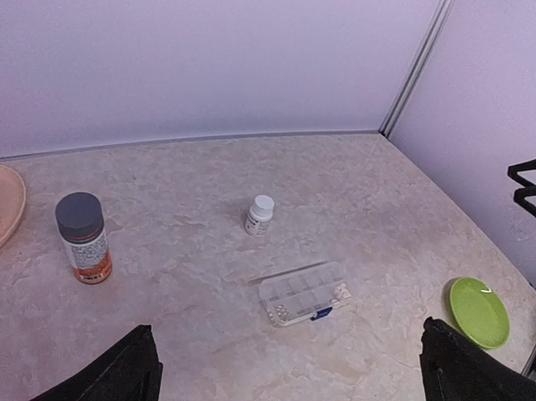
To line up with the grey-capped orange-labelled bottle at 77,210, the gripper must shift left.
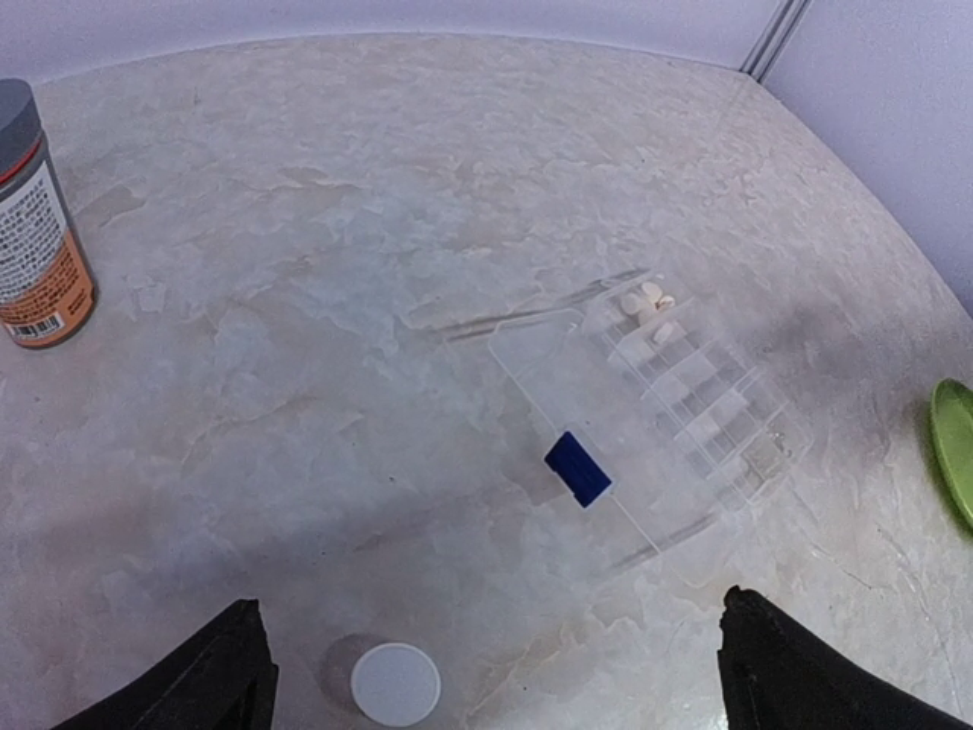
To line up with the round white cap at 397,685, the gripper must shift left.
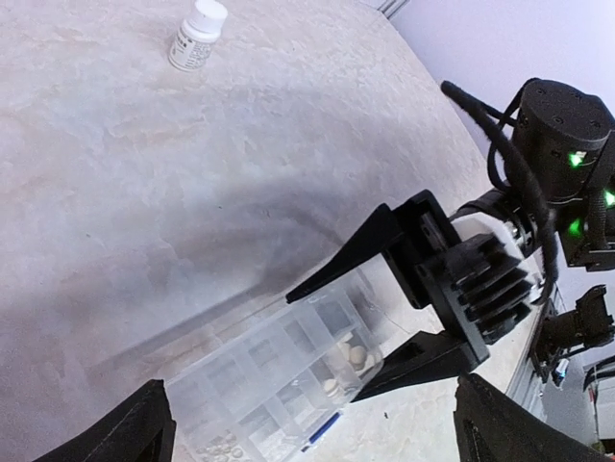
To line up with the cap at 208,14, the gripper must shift left.
